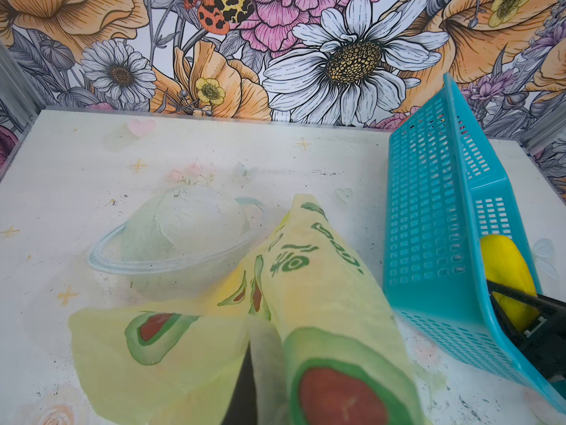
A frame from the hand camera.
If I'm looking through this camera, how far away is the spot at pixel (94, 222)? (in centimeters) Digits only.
36.7

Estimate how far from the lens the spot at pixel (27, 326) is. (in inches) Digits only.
11.4

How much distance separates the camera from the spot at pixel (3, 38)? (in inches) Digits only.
14.6

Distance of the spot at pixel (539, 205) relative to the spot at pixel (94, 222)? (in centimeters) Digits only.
87.5

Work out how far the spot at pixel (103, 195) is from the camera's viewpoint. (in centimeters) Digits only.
39.0

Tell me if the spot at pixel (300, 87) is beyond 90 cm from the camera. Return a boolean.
false

